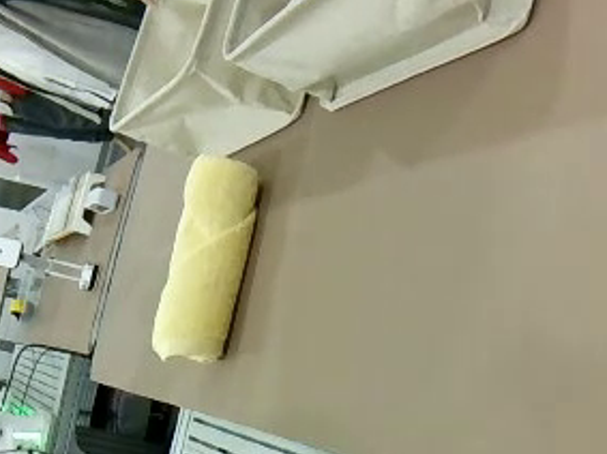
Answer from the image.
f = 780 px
1. Between the spot at pixel 524,407 and the spot at pixel 436,290, what's closest to the camera? Format: JSON
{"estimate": "spot at pixel 524,407"}
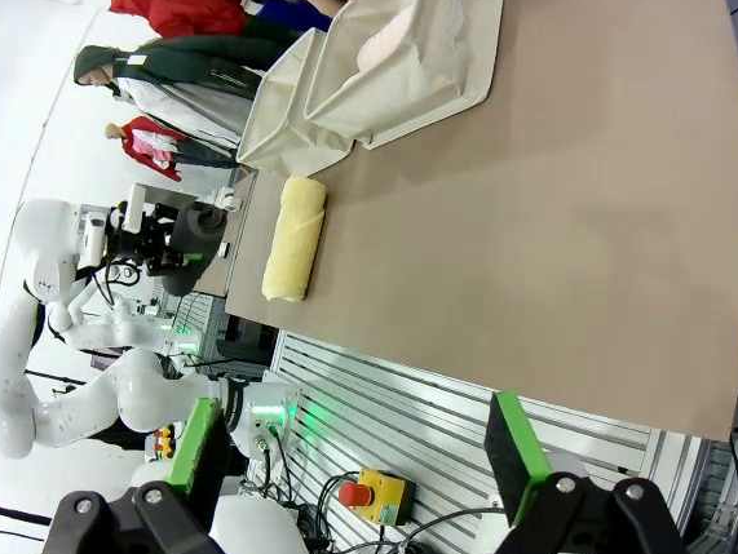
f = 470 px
2. Between the spot at pixel 291,41 and the spot at pixel 485,93, what's closest to the camera? Format: JSON
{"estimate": "spot at pixel 485,93"}
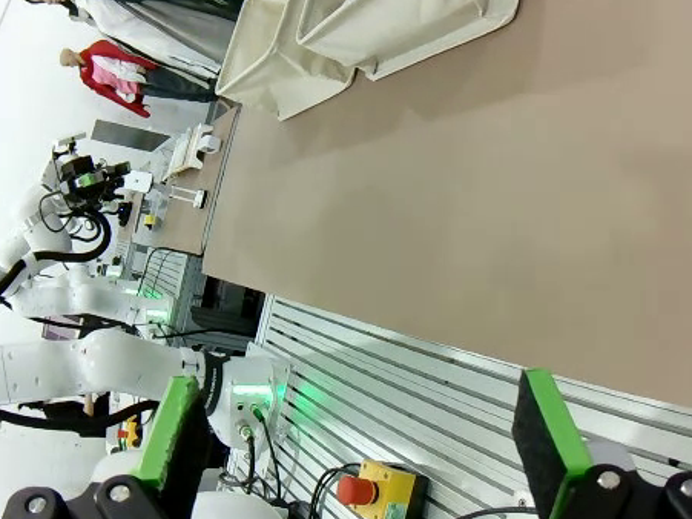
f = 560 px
3. Between the spot at pixel 691,269 and the spot at pixel 154,301, what's closest to the camera? Format: JSON
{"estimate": "spot at pixel 691,269"}
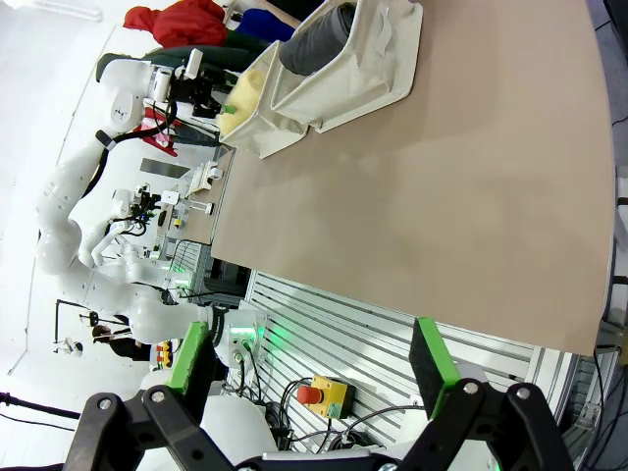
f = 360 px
4. Between the spot at pixel 197,184 and the spot at pixel 238,251, what's closest to the camera? Format: JSON
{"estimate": "spot at pixel 238,251"}
